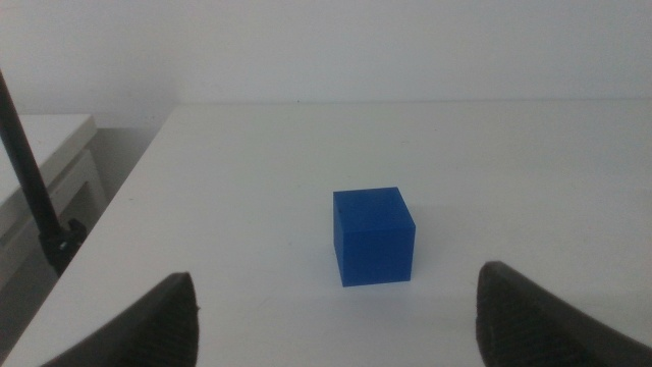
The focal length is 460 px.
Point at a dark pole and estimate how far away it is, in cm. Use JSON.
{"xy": [31, 173], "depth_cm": 43.8}
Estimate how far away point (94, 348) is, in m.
0.083
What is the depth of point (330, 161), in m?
0.502
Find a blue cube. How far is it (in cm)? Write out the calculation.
Position in the image: (373, 236)
Edges: (371, 188), (378, 284)
Size in the image = sqrt((378 - 371)^2 + (284 - 188)^2) = 96 px
Physical size: about 7.0 cm
Depth = focal length * physical size / size in the image = 460 * 7.0 / 96 = 33.5 cm
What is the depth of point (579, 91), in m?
0.627
